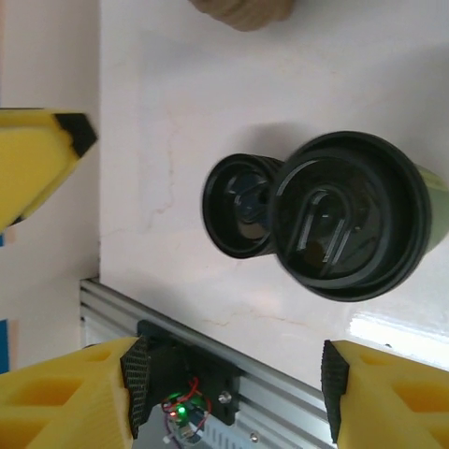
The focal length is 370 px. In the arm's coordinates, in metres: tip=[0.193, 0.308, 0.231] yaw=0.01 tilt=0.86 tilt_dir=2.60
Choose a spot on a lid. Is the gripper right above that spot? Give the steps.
Lid: at (345, 215)
Going straight down, the gripper lands at: (399, 287)
Offset right in the picture ≈ -0.022 m
Offset up in the picture ≈ 0.033 m
Picture right, in the arm's axes = (cos(yaw), sin(yaw)) = (cos(0.01), sin(0.01)) = (1.000, 0.010)
Picture up, in the arm's axes = (-sin(yaw), cos(yaw)) = (-0.010, 1.000)
Move = offset right × picture right + offset up × picture up = -0.022 × (1.000, 0.010) + 0.033 × (-0.010, 1.000) = (-0.022, 0.033) m
Target = tip + move = (0.193, 0.308) + (-0.022, 0.033) = (0.171, 0.341) m
Length of the move = √((-0.022)² + 0.033²) = 0.040 m
Lined up (within 0.02 m)? 0.040 ≥ 0.02, so no
